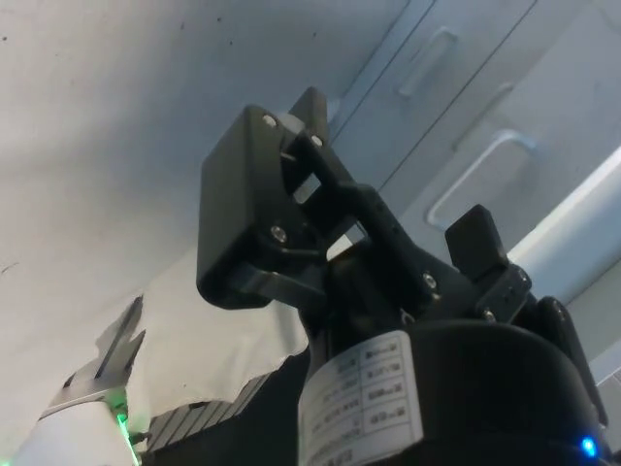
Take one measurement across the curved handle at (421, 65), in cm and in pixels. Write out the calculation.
Physical size ≈ 7.0 cm
Opposite edges: (398, 93), (451, 31)
Apparent size = √((451 − 398)² + (93 − 31)²) = 82 px
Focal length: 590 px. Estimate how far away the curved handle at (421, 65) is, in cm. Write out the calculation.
Depth = focal length × physical size ÷ apparent size = 590 × 7.0 ÷ 82 = 50.4 cm
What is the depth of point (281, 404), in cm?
121.8
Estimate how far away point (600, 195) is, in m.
0.446
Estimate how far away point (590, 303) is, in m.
0.459
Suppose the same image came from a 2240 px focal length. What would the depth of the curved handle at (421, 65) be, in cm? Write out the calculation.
Depth = focal length × physical size ÷ apparent size = 2240 × 7.0 ÷ 82 = 191.2 cm
